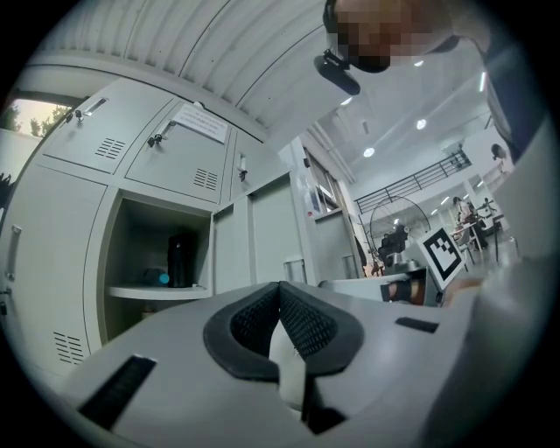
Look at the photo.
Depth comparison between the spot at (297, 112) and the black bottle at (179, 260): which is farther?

The spot at (297, 112)

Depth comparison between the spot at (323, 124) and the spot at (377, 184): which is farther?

The spot at (377, 184)

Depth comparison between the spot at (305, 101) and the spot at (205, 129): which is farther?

The spot at (305, 101)

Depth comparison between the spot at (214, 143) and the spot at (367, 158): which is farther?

The spot at (367, 158)

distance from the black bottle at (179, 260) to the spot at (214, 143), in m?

0.447 metres

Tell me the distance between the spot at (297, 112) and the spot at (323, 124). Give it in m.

3.208 metres

